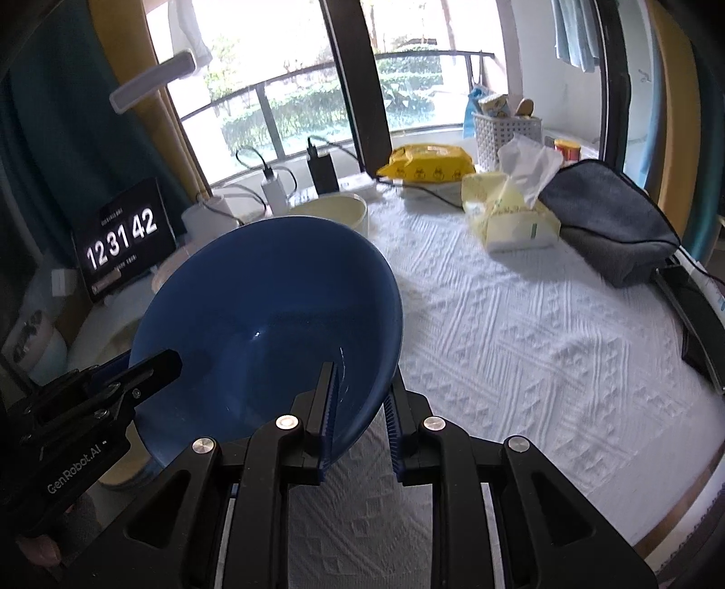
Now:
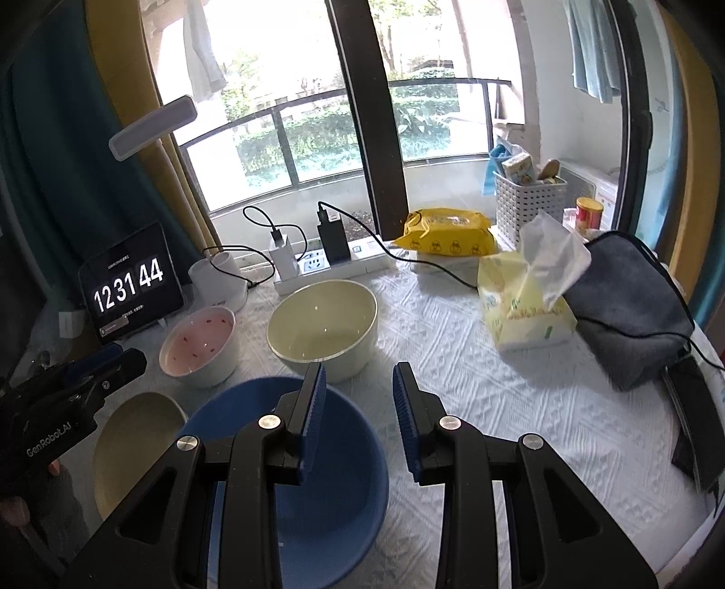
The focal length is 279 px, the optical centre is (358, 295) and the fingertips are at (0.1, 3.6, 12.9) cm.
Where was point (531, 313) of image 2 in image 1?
[513, 210]
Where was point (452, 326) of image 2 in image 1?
[440, 236]
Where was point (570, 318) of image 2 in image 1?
[553, 219]
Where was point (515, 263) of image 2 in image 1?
[495, 176]
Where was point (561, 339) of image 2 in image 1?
[548, 242]
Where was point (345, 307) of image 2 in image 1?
[336, 220]
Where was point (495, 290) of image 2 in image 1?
[478, 201]
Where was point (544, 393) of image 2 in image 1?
[538, 285]
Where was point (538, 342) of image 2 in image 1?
[525, 242]
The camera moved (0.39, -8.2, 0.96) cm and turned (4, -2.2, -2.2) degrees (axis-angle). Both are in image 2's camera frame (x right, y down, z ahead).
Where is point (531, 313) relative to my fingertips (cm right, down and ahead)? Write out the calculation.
Same point in image 1: (513, 210)
Lens distortion: too large to triangulate
Estimated depth: about 23.5 cm
Right of the camera: about 16.9 cm
Down from the camera: about 1.7 cm
From the fingertips = (right, down, depth) - fingertips = (16.9, 1.7, 23.5) - (0.1, 3.6, 12.9) = (16.8, -1.9, 10.6) cm
Would the fingertips close on that exact spot? no
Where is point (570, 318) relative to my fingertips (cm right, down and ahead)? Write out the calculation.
Same point in image 1: (553, 219)
Lens distortion: too large to triangulate
Estimated depth: about 22.9 cm
Right of the camera: about 22.1 cm
Down from the camera: about 2.3 cm
From the fingertips = (right, down, depth) - fingertips = (22.1, 2.3, 22.9) - (0.1, 3.6, 12.9) = (22.0, -1.3, 10.0) cm
Would the fingertips close on that exact spot? no
